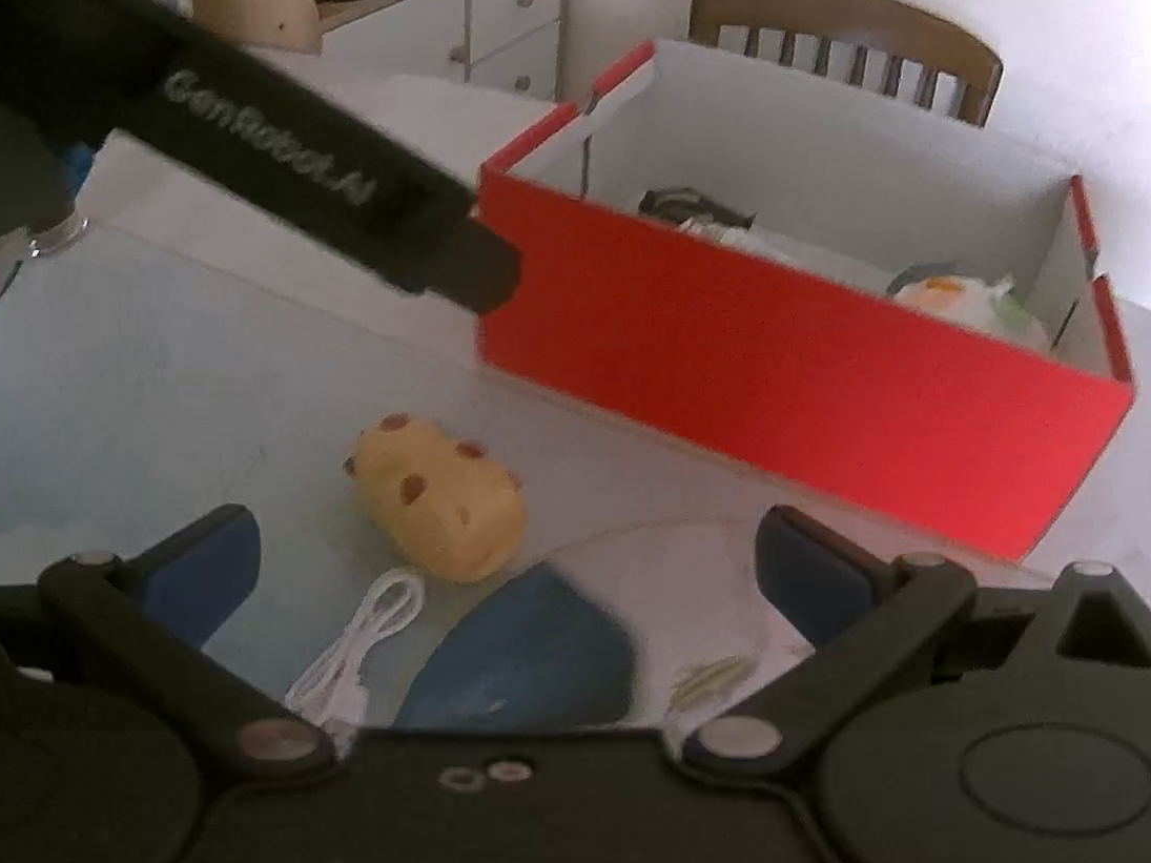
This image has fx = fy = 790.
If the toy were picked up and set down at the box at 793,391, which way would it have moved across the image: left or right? right
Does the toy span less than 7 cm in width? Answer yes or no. yes
